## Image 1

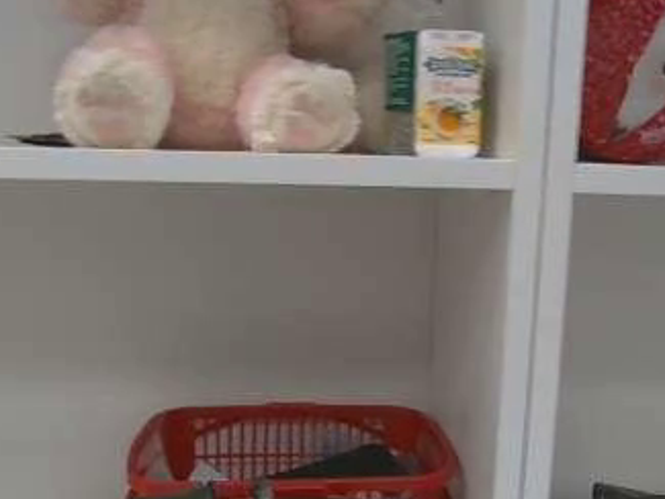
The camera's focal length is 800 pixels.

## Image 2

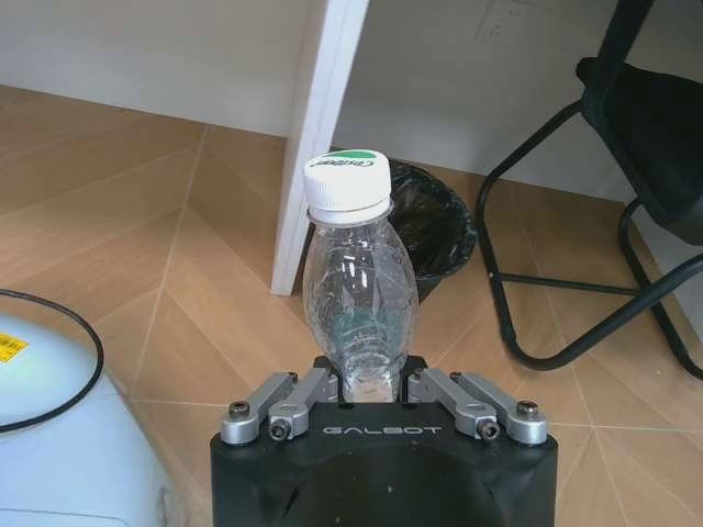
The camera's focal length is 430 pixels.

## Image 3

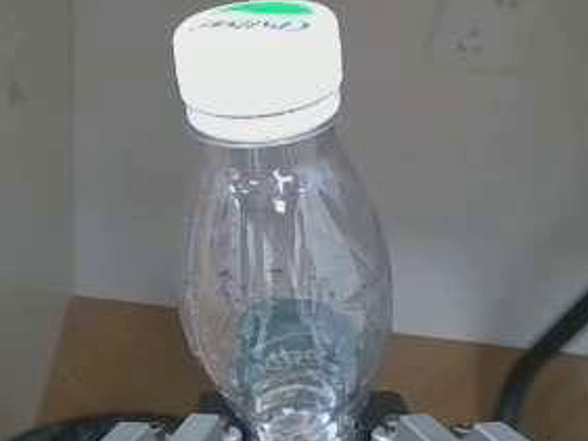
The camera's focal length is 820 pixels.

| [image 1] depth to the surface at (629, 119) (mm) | 646 |
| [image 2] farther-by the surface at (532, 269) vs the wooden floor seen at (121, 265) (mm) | 256 |
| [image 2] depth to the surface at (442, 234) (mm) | 702 |
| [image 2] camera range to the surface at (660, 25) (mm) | 874 |
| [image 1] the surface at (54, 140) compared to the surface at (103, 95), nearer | surface at (103, 95) |
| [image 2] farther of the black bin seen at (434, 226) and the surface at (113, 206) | surface at (113, 206) |
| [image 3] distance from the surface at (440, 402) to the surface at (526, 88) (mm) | 339 |
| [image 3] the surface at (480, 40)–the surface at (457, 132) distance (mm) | 97 |
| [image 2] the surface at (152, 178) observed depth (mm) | 894 |
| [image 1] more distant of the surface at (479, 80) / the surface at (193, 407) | surface at (193, 407) |
